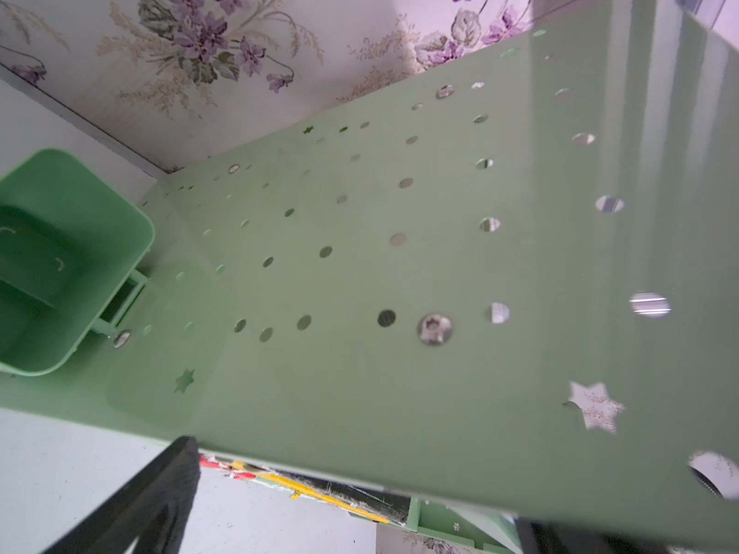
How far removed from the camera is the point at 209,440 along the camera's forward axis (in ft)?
0.311

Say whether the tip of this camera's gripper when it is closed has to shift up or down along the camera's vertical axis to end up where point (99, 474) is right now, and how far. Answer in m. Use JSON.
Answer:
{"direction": "down", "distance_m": 0.090}

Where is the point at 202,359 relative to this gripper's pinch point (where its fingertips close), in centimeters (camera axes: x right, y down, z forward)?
(-5.8, -2.0, 2.2)

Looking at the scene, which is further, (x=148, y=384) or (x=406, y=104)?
(x=406, y=104)

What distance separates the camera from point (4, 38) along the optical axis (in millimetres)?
192

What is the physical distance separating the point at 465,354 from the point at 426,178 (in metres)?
0.071

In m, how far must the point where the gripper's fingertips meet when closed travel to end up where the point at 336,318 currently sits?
0.038

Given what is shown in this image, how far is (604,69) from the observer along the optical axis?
0.406ft

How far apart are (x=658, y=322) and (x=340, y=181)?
12.1 centimetres

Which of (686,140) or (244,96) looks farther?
(244,96)

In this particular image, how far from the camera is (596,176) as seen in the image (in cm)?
9.7

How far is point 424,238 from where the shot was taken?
107mm

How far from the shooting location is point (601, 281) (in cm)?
7.9

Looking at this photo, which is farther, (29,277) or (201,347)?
(29,277)

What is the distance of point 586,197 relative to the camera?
3.69 inches

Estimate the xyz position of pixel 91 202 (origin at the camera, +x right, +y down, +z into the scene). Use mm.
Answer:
(-160, -40, 168)

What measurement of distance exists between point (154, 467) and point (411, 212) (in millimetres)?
105

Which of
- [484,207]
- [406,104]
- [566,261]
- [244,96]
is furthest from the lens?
[244,96]

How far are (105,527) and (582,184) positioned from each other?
0.141 m

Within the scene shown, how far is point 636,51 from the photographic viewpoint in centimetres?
12.3

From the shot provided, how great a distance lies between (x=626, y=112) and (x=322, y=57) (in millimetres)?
210

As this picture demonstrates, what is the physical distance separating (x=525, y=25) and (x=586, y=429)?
265 mm

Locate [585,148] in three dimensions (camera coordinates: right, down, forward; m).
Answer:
(0.069, -0.039, 0.104)

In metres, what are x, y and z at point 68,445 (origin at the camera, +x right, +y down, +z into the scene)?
(-0.214, 0.112, 0.208)

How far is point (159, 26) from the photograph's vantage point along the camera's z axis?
20.5 centimetres

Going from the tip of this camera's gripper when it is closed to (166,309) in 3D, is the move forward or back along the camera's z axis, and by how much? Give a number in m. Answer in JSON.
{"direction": "forward", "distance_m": 0.052}

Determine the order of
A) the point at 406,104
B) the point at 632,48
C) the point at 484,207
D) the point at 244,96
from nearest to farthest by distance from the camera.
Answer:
1. the point at 484,207
2. the point at 632,48
3. the point at 406,104
4. the point at 244,96
